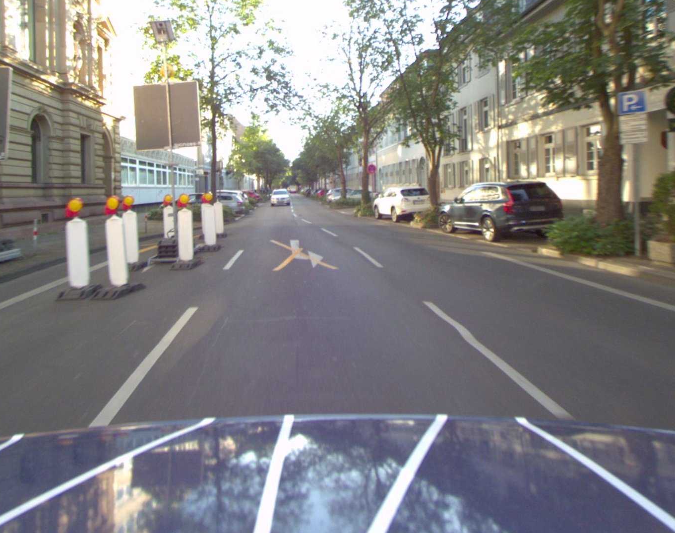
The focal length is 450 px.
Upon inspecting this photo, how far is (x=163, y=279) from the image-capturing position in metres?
8.68

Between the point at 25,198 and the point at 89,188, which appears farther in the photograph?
the point at 89,188

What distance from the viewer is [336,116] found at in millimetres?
35496

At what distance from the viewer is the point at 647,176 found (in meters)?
14.3

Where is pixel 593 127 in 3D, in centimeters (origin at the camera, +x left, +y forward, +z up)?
(-864, 1588, 486)

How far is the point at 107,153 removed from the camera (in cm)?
2291

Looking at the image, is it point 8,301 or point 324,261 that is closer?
point 8,301

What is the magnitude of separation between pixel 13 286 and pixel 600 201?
12228 millimetres

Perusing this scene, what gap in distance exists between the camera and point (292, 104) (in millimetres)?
21907

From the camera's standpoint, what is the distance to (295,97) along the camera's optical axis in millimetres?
23053

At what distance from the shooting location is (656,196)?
869 cm

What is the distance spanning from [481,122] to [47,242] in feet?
69.3

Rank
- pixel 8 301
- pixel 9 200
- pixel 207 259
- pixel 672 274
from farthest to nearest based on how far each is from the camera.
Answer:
pixel 9 200, pixel 207 259, pixel 672 274, pixel 8 301

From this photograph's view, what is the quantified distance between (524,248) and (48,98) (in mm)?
17003

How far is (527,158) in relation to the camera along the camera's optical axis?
783 inches

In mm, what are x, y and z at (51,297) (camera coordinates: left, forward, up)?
(4880, 7349, -513)

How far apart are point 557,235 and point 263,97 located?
1699cm

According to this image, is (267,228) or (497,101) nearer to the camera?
(267,228)

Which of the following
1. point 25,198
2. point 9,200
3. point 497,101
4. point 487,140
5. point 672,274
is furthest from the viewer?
point 487,140

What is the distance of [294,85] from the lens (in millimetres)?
22115

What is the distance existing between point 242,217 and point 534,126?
17.0 m

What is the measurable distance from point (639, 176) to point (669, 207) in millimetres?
6594

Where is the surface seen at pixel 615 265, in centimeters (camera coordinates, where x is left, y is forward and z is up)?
(-530, 952, 12)
